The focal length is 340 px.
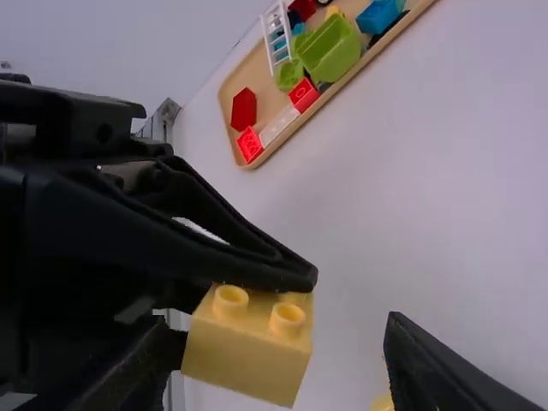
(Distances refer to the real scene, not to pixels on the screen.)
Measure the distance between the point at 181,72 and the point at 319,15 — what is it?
0.332m

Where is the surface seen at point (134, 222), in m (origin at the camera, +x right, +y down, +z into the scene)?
(-0.036, 0.003, 0.086)

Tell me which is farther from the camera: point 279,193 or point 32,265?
point 279,193

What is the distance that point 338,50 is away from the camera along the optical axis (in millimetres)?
354

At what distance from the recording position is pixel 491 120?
25.4cm

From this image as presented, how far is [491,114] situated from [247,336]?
0.876 feet

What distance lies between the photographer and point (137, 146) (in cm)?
12.8

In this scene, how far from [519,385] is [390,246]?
4.63 inches

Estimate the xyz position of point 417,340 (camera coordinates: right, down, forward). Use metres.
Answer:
(0.032, 0.029, 0.074)

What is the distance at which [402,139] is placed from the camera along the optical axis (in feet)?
0.995

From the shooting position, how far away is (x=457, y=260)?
23.0cm

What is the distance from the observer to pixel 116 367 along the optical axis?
66 mm

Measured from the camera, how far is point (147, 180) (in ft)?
0.392

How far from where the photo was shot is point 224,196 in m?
0.474

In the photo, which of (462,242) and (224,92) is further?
(224,92)

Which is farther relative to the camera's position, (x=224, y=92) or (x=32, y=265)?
(x=224, y=92)

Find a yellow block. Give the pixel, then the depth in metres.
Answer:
(247, 353), 0.084 metres

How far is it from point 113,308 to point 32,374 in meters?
0.027
